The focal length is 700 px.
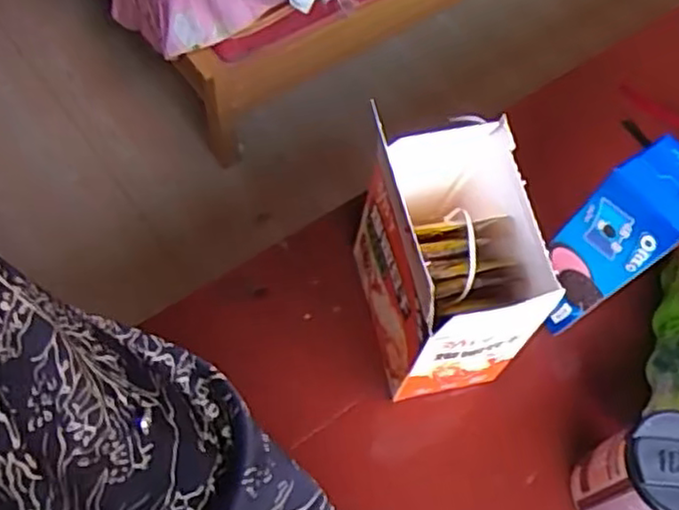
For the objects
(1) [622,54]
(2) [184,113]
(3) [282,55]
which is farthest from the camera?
(2) [184,113]

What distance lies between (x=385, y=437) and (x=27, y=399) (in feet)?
1.043

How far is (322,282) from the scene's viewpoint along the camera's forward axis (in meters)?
0.573

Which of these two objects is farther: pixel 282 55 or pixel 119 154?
pixel 119 154

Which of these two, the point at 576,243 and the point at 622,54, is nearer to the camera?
the point at 576,243

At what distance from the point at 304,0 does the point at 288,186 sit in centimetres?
45.6

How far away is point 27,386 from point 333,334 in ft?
1.065

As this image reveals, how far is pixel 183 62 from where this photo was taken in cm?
134.4

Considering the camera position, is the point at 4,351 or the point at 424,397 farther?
the point at 424,397

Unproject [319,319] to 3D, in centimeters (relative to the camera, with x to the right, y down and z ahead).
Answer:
(-1.6, 5.1, 56.3)

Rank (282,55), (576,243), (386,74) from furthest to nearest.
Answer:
(386,74) → (282,55) → (576,243)

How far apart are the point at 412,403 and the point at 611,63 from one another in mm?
404

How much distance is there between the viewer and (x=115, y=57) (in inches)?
71.49

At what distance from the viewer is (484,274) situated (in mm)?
463

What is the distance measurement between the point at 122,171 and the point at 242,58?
0.474m

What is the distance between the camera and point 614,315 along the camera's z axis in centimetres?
57.6

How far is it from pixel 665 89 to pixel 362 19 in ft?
3.065

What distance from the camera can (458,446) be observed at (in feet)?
1.714

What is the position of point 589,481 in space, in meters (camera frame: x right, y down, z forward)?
(0.168, 0.152, 0.480)

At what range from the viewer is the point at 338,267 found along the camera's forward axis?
22.70 inches

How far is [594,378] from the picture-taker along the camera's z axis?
1.808ft

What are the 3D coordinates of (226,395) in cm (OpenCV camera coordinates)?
(-5.7, 7.0, 35.1)

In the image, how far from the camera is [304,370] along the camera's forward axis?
542mm
